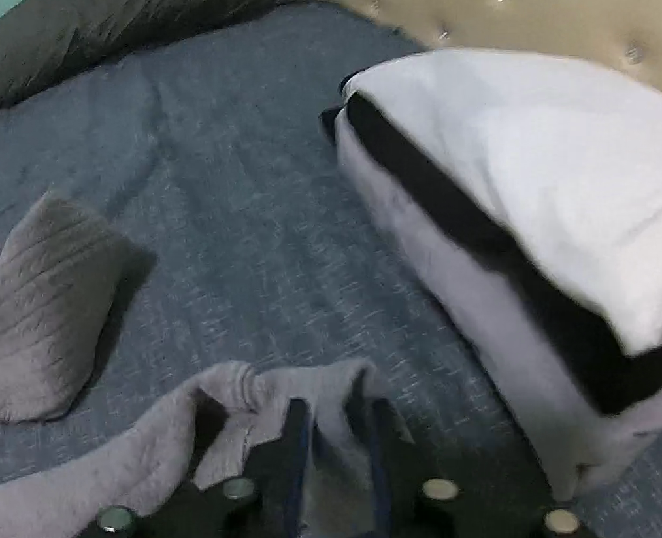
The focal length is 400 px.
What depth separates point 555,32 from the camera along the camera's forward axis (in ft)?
1.173

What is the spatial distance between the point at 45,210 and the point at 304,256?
0.200 meters

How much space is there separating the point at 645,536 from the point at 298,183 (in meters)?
0.406

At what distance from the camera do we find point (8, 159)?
0.468 m

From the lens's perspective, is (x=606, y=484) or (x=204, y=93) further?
(x=204, y=93)

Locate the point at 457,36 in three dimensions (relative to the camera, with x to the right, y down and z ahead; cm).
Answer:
(18.4, -35.4, 51.1)

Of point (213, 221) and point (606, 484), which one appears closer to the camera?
point (606, 484)

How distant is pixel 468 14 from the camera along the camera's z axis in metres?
0.465

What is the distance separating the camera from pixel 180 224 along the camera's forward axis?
34.9 centimetres

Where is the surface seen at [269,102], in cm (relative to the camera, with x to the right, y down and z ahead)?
(-7.9, -21.6, 48.6)

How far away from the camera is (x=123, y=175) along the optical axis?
15.97 inches

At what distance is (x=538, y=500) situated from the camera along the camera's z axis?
7.21 inches

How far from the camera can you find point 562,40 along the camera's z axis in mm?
354

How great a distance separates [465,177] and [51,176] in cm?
49.8

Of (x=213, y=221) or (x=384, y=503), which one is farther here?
(x=213, y=221)

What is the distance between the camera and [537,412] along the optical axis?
15.0 centimetres

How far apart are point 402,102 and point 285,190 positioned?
0.157m

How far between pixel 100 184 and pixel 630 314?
0.476 metres

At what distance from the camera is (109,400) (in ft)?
0.793

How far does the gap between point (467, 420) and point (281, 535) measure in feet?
0.609

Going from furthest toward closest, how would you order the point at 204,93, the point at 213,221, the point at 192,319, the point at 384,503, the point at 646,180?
the point at 204,93, the point at 213,221, the point at 192,319, the point at 646,180, the point at 384,503

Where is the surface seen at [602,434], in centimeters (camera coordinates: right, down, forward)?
(10.7, 6.2, 12.3)

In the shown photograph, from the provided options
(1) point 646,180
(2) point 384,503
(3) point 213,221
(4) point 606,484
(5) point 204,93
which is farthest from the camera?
(5) point 204,93
